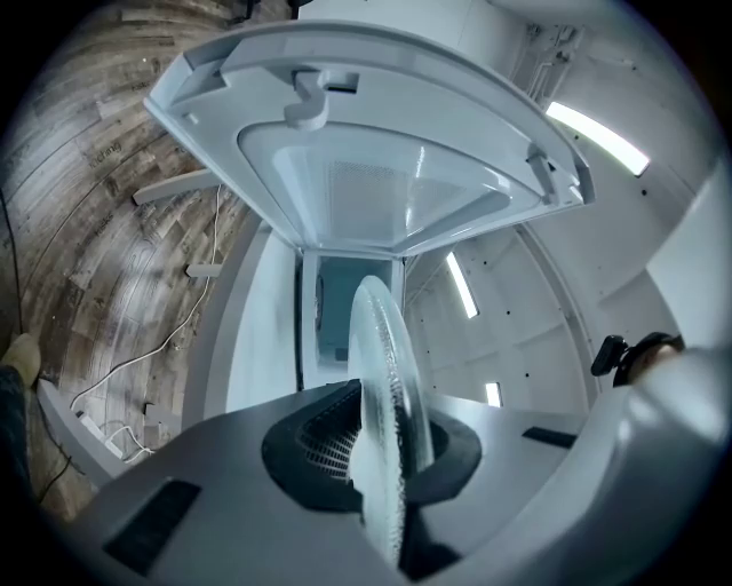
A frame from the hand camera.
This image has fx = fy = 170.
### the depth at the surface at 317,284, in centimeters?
37.1 centimeters

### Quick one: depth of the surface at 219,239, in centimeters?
93.2 centimeters

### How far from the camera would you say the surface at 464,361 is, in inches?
126.0 inches

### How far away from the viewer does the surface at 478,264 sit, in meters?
3.038 meters

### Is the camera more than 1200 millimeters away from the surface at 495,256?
yes

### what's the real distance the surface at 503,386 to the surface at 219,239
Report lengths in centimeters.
410.1 centimeters

